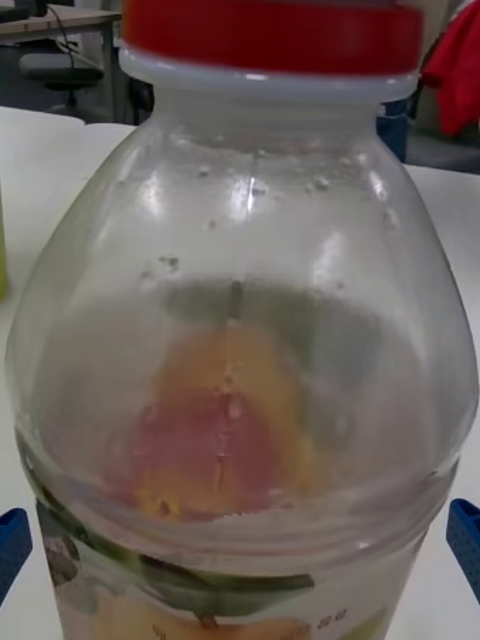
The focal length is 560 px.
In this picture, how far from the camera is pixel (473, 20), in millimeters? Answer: 2261
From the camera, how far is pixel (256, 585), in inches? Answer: 3
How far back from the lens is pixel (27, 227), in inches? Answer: 19
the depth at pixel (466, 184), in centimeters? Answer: 67
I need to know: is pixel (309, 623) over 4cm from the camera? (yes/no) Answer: Yes
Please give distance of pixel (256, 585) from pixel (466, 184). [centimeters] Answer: 69
